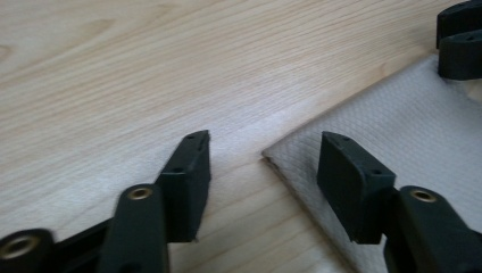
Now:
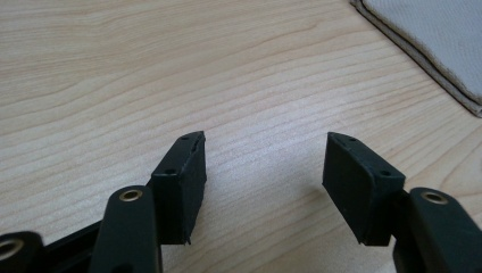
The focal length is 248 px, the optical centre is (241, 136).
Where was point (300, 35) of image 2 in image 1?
hidden
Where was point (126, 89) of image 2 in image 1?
out of view
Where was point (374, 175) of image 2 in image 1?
on the gripper
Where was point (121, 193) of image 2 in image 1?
on the gripper
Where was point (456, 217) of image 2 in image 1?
on the gripper
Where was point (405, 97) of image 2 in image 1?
out of view
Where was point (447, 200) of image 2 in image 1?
on the gripper
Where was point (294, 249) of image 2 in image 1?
out of view
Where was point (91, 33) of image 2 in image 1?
out of view
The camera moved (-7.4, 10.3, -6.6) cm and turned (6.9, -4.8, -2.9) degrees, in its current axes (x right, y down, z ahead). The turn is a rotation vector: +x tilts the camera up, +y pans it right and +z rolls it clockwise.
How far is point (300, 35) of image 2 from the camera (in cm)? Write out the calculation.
Match in image 1: hidden, so can't triangulate
Depth by eye ~ 16.9 cm
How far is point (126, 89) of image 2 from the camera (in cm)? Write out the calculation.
Match in image 1: out of view, so can't triangulate
Depth by eye ~ 13.3 cm
